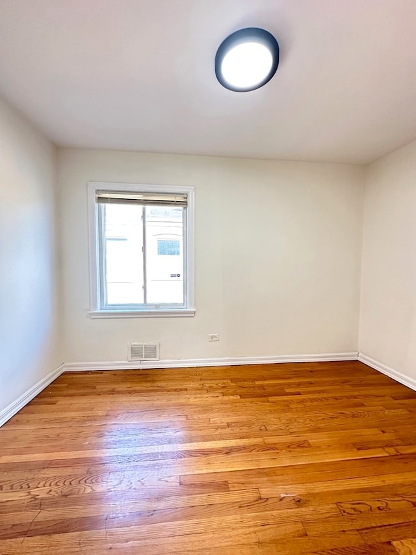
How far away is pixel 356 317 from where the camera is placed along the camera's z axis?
9.84 feet

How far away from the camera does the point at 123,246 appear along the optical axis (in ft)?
8.89

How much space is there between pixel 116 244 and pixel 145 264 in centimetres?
41

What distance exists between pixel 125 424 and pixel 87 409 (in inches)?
17.3

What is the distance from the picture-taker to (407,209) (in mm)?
2408

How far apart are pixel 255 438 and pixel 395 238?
2.54m

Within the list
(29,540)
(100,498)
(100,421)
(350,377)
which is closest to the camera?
(29,540)

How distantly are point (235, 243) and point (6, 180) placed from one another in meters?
2.21

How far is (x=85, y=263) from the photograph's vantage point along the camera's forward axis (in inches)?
103

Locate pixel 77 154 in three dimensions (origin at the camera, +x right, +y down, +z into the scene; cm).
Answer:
(-146, -137, 252)

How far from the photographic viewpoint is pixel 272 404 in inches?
80.9

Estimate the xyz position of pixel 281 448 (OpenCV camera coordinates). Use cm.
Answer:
(51, 117, 155)

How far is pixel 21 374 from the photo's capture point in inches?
78.2

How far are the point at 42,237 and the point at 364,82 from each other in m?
2.98

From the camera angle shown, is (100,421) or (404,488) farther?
(100,421)

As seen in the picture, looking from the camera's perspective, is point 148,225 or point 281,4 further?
point 148,225

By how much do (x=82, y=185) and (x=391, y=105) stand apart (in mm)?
2987

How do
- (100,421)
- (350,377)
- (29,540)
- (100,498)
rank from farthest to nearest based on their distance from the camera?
(350,377)
(100,421)
(100,498)
(29,540)

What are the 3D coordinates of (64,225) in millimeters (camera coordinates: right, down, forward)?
(-1624, -589, 2557)

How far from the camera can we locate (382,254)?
2.68 meters

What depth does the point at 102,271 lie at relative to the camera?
105 inches

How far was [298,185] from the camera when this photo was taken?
2.82m

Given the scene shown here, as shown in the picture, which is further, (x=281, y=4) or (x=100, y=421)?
(x=100, y=421)
